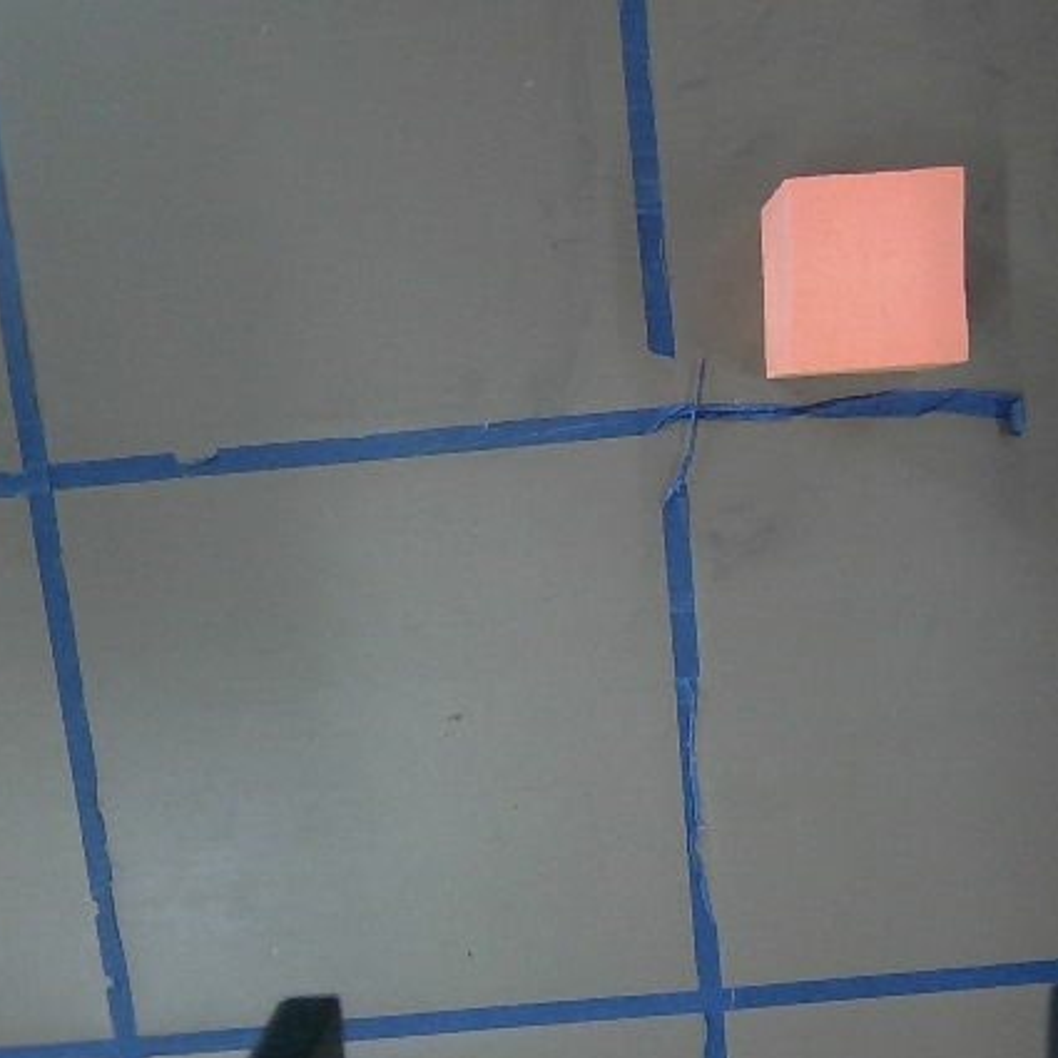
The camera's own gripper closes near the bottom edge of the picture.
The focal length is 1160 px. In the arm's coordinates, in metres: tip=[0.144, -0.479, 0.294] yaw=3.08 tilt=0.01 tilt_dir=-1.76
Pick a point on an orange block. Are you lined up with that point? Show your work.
Orange block: pixel (865, 297)
Where the gripper would land: (638, 678)
Error right in the picture ≈ 0.076 m
Error up in the picture ≈ 0.135 m
Picture right, in the arm's axes = (cos(yaw), sin(yaw)) = (cos(3.08), sin(3.08)) = (-0.998, 0.062)
Picture up, in the arm's axes = (-sin(yaw), cos(yaw)) = (-0.062, -0.998)
Move = error right × picture right + error up × picture up = 0.076 × (-0.998, 0.062) + 0.135 × (-0.062, -0.998) = (-0.084, -0.130) m
Target = tip + move = (0.144, -0.479) + (-0.084, -0.130) = (0.060, -0.609) m
Distance to move = √((-0.084)² + (-0.130)²) = 0.155 m
Lined up (within 0.02 m)? 0.155 ≥ 0.02, so no
